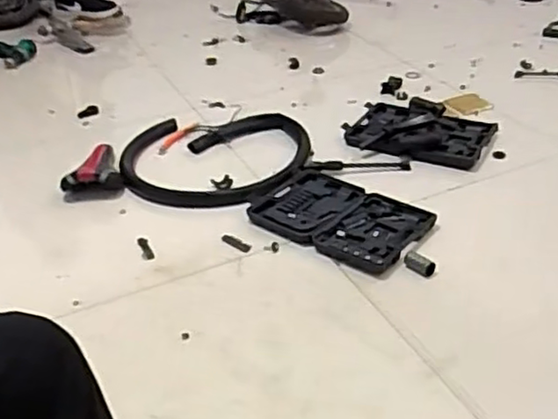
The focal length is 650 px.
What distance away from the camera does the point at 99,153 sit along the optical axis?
1737 millimetres

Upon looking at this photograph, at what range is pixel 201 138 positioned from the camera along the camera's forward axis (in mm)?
1812

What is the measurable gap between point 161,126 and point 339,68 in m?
0.659

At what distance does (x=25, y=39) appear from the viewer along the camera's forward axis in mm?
2464

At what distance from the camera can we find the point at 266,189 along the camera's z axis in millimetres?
1575

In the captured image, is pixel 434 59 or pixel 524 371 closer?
pixel 524 371

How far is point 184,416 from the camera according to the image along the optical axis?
43.41 inches

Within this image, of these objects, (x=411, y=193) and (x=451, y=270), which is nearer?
(x=451, y=270)

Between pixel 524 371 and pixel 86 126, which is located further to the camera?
pixel 86 126

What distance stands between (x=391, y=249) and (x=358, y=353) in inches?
11.54

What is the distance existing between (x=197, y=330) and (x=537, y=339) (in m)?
0.621

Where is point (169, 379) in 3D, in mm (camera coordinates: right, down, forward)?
(-187, 297, 1154)

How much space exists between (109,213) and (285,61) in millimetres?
1009

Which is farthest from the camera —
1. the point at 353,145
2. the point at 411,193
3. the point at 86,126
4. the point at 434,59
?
the point at 434,59

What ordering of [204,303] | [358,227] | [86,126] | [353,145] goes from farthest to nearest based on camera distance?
1. [86,126]
2. [353,145]
3. [358,227]
4. [204,303]

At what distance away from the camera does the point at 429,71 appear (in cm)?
213.3

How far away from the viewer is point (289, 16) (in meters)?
2.597

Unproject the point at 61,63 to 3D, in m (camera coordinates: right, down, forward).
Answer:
(-0.764, -0.518, 2.414)

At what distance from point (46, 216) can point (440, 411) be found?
1.045m

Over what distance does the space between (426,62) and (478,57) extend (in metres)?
0.186

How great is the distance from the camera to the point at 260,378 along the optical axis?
3.683 ft

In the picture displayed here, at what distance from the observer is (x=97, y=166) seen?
5.514ft

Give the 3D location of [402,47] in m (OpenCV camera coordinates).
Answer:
(0.455, -0.587, 2.345)
